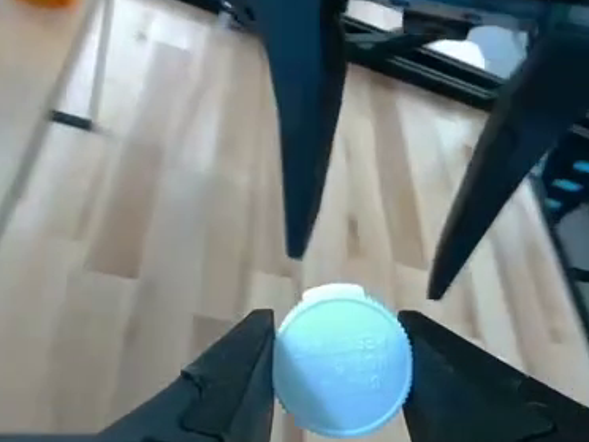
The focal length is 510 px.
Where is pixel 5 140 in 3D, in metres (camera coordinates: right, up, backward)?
(-0.127, 0.035, -0.226)

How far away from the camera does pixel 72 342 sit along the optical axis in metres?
0.33

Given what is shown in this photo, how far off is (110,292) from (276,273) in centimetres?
13.1

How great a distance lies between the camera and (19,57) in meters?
0.26

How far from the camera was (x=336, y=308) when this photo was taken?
0.300 feet

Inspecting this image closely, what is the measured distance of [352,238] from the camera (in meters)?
0.48

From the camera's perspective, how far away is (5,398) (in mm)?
294

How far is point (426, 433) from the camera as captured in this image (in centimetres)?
8.6

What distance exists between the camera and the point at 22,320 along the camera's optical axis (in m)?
0.33

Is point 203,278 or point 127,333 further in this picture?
point 203,278

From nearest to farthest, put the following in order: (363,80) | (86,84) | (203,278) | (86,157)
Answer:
(203,278), (86,157), (86,84), (363,80)

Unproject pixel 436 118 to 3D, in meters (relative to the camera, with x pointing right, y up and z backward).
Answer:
(0.183, 0.132, -0.668)

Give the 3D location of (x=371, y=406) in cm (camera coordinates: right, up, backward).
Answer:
(1.4, -3.3, -8.9)

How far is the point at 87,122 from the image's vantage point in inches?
17.54

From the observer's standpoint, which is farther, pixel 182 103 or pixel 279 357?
pixel 182 103

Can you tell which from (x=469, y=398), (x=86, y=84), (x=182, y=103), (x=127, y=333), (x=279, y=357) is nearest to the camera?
(x=469, y=398)

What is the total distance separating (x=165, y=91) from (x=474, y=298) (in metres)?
0.36

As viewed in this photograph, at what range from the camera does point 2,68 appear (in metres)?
0.25

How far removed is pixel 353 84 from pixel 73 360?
1.516ft

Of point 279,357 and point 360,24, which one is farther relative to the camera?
point 360,24

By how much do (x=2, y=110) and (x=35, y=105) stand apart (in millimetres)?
15

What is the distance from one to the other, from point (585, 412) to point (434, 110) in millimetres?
653

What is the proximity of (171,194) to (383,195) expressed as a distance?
0.22m
